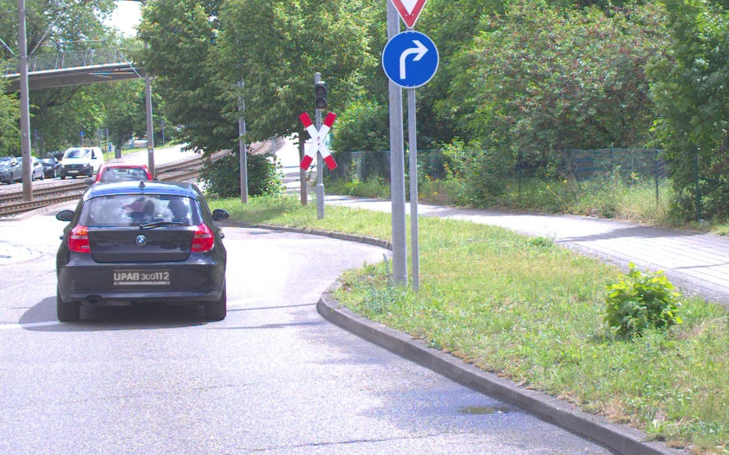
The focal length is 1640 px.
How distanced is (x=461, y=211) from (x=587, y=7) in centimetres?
929

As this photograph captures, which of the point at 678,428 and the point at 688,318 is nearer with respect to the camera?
the point at 678,428

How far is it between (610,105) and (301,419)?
80.7 ft

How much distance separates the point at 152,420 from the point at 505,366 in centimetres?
267

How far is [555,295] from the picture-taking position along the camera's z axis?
16.1 m

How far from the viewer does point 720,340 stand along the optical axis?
11.6m

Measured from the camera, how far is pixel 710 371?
1039cm

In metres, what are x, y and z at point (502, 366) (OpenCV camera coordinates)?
(0.99, 0.99, 11.78)

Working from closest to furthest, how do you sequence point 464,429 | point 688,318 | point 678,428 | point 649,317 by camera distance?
point 678,428
point 464,429
point 649,317
point 688,318

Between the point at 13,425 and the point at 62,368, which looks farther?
the point at 62,368

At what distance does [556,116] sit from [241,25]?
343 inches

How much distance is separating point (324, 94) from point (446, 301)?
22289mm

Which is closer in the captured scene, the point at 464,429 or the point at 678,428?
the point at 678,428

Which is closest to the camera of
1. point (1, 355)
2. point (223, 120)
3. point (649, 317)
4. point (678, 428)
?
point (678, 428)

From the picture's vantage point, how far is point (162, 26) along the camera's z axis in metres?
46.5

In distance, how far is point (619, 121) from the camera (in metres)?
36.1

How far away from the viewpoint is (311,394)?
11.5 meters

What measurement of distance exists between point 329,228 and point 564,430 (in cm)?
2398

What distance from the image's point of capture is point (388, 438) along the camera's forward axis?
32.3 feet

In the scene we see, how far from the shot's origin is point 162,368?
13275 millimetres

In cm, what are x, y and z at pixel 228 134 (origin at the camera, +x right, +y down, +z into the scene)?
(-392, -266, 4742)

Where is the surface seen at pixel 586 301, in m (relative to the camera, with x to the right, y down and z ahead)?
(2.13, 0.71, 15.74)

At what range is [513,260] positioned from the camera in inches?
856
